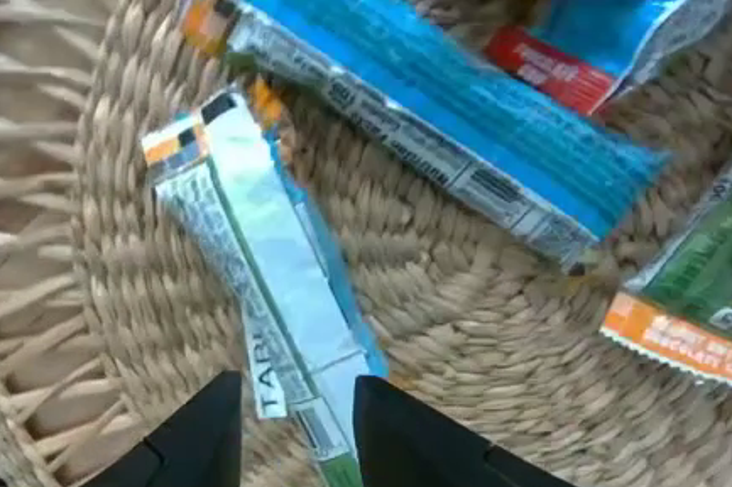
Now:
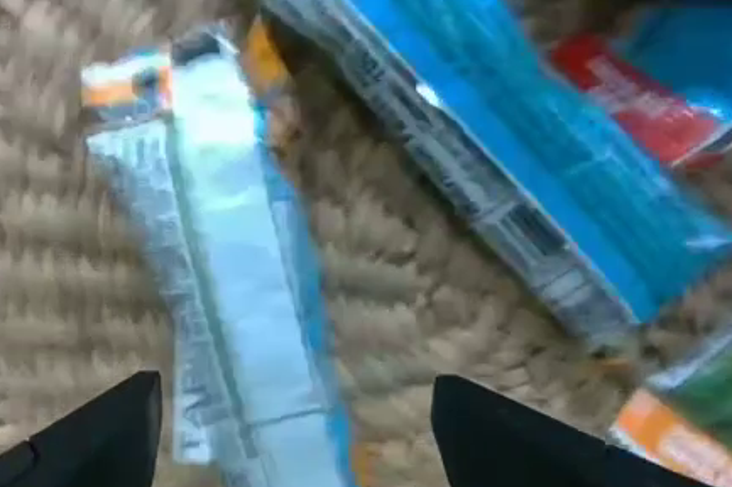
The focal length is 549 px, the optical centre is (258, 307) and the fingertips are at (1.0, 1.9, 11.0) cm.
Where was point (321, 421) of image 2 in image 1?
[363, 359]
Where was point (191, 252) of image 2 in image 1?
[244, 252]
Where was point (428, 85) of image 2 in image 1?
[389, 97]
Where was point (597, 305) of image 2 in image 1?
[559, 232]
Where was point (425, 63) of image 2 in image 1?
[382, 82]
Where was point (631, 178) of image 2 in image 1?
[558, 130]
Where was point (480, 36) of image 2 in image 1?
[418, 55]
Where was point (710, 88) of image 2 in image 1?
[604, 50]
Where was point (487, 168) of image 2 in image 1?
[447, 146]
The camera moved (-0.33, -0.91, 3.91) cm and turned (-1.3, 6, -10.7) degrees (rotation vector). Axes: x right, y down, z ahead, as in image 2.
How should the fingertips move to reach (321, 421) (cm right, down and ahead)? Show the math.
Same point in image 1: (363, 359)
Lens distortion: small
With the camera's turn undone = (363, 359) rotated by (1.3, -6, 10.7) degrees = (294, 359)
Disparity in y = 359 - 421 = -62 px
Pixels from centre = 359 - 307 = 52 px
Depth = (focal length × move down - pixels from centre × move ahead) / disparity = (549 × (-0.91) - 52 × 3.91) / (-62) = (-499.59 - 203.32) / (-62) = -702.91 / (-62) = 11.3 cm
Right of the camera = (x - centre x) × depth / focal length = (321 - 258) × 11.3 / 549 = 1.3 cm
Down from the camera = (y - centre y) × depth / focal length = (421 - 307) × 11.3 / 549 = 2.3 cm
From the fingertips = (right, down, depth) - fingertips = (1.3, 2.3, 11.3) - (1.0, 1.9, 11.0) = (0.3, 0.4, 0.3) cm
Between the fingers? yes
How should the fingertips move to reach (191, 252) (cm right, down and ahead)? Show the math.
Same point in image 1: (244, 252)
Lens distortion: small
With the camera's turn undone = (244, 252) rotated by (1.3, -6, 10.7) degrees = (198, 232)
Disparity in y = 232 - 252 = -20 px
Pixels from centre = 232 - 307 = -75 px
Depth = (focal length × move down - pixels from centre × move ahead) / disparity = (549 × (-0.91) - (-75) × 3.91) / (-20) = (-499.59 - (-293.25)) / (-20) = -206.34 / (-20) = 10.3 cm
Right of the camera = (x - centre x) × depth / focal length = (191 - 258) × 10.3 / 549 = -1.3 cm
Down from the camera = (y - centre y) × depth / focal length = (252 - 307) × 10.3 / 549 = -1.0 cm
From the fingertips = (right, down, depth) - fingertips = (-1.3, -1.0, 10.3) - (1.0, 1.9, 11.0) = (-2.3, -2.9, -0.7) cm
Between the fingers? no
